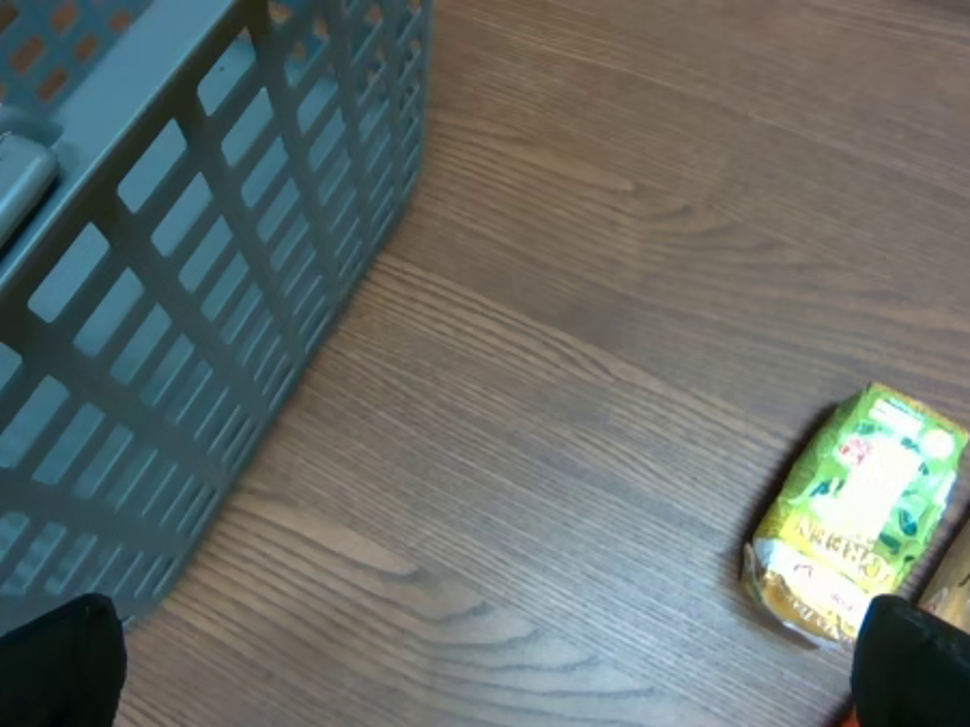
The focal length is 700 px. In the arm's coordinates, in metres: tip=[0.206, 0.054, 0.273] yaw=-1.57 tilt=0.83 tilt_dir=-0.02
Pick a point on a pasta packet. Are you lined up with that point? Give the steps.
Pasta packet: at (839, 545)
Spot straight below the gripper: (459, 656)
Gap right in the picture ≈ 0.188 m
Gap up in the picture ≈ 0.052 m
Picture right, in the arm's axes = (cos(yaw), sin(yaw)) = (cos(-1.57), sin(-1.57)) = (0.001, -1.000)
Picture up, in the arm's axes = (-sin(yaw), cos(yaw)) = (1.000, 0.001)
Move = gap right × picture right + gap up × picture up = 0.188 × (0.001, -1.000) + 0.052 × (1.000, 0.001) = (0.052, -0.188) m
Goal = tip + move = (0.206, 0.054) + (0.052, -0.188) = (0.258, -0.134) m
Length of the move = √(0.052² + (-0.188)²) = 0.195 m
Lined up (within 0.02 m)? 0.195 ≥ 0.02, so no
